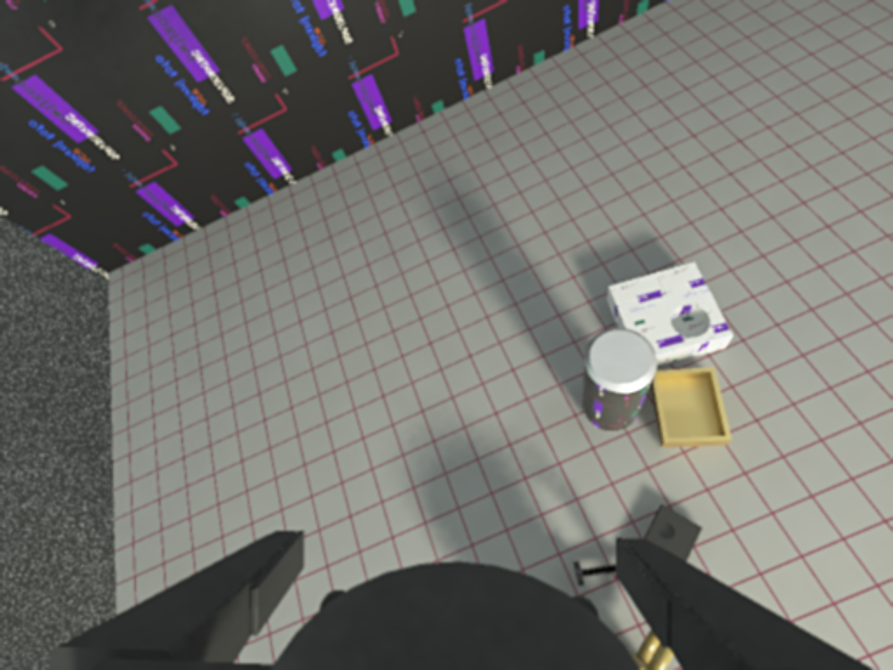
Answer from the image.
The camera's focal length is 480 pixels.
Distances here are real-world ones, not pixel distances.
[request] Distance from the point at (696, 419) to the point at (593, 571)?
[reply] 0.171 m
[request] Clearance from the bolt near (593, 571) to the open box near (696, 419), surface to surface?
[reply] 0.110 m
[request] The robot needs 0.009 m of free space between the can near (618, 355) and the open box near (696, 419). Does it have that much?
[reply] yes
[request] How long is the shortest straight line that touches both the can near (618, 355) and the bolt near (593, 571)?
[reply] 0.116 m
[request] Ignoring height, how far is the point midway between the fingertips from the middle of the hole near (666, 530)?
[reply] 0.111 m
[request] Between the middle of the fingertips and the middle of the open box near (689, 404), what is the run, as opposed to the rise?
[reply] 0.197 m
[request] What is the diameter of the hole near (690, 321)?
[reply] 0.036 m
